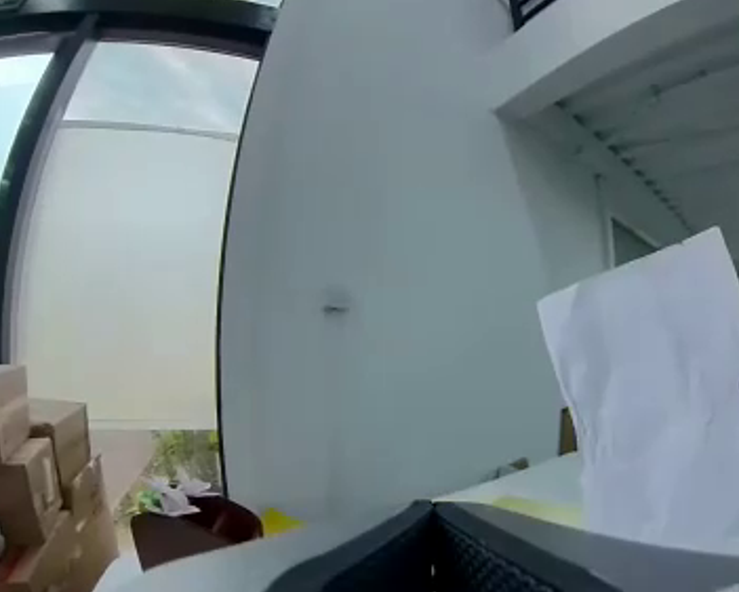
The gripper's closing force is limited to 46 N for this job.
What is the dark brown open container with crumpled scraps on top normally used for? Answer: holding trash
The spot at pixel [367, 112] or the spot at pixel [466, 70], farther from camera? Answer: spot at pixel [466, 70]
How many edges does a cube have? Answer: 12
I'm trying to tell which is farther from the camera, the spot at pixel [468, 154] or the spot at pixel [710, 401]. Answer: spot at pixel [468, 154]
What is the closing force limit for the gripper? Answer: 46 N
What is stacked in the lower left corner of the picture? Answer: cardboard boxes
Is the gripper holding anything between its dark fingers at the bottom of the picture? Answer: No, nothing can be seen held between the gripper's fingers.
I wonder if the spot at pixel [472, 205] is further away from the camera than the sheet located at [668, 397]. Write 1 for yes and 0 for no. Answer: 1
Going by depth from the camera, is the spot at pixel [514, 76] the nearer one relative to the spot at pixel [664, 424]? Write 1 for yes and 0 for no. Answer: 0
